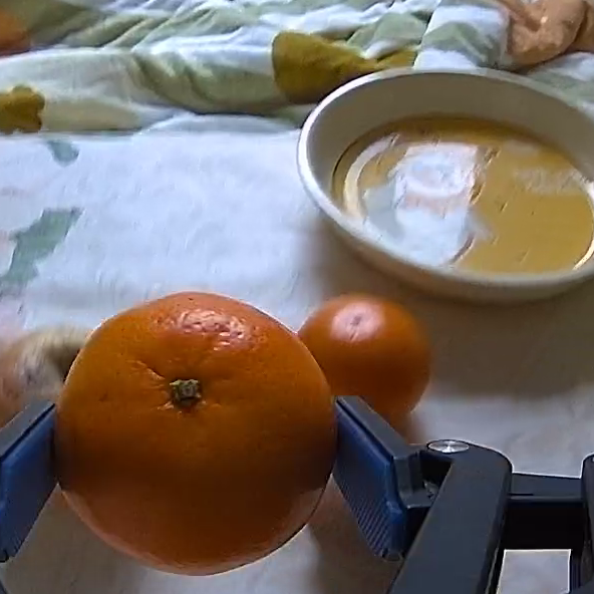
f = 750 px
Q1. If the left half of the photo were blacked out, could you still see the small orange fruit at pixel (195, 433)? Answer in JSON.
A1. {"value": "no"}

Q2. Measured horizontally, which side edge of the photo is a shorter distance from the small orange fruit at pixel (195, 433): left or right? Answer in JSON.
A2. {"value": "left"}

